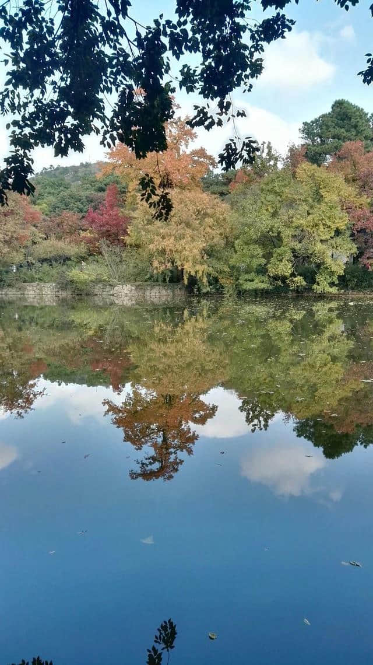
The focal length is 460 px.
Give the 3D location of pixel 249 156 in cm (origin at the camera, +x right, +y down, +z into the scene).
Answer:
(67, -186, 481)

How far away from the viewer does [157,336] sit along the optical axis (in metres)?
10.9

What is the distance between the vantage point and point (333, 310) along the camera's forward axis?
50.7ft

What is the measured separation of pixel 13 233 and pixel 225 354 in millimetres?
20236

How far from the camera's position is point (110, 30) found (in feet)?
13.9

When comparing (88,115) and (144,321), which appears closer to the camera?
(88,115)

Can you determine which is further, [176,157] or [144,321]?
[176,157]

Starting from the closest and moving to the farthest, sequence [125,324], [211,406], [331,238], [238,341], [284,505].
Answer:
1. [284,505]
2. [211,406]
3. [238,341]
4. [125,324]
5. [331,238]

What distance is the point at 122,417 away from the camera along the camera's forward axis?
5.39 m

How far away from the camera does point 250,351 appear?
8805mm

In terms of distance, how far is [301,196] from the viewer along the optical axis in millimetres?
19438

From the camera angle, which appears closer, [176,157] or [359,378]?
[359,378]

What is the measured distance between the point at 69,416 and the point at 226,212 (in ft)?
55.7

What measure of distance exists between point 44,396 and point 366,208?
57.7 feet

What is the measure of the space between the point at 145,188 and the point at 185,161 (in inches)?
681

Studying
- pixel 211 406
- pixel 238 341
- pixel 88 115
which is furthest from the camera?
pixel 238 341

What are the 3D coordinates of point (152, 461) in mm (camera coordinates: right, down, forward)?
(-310, 1170, 4145)

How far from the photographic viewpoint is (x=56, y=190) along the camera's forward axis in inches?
1636

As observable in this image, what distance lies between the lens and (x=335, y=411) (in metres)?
5.30

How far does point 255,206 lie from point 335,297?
5.48 m

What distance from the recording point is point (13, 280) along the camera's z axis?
28.6 m

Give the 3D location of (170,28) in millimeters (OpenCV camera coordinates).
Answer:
(-152, -2877, 4316)

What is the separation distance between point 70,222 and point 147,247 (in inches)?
450
